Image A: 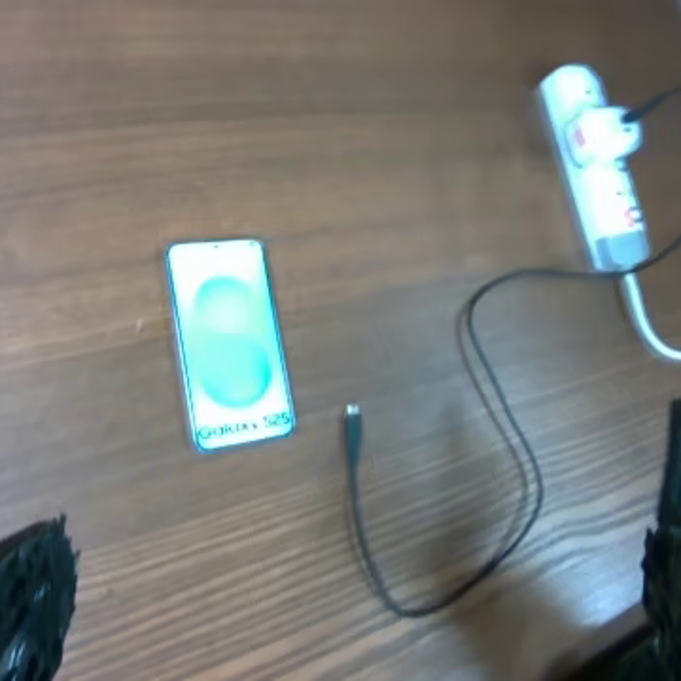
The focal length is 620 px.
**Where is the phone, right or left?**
left

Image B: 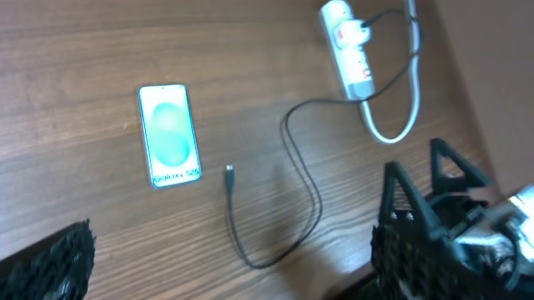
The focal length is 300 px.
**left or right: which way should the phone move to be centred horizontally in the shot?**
right

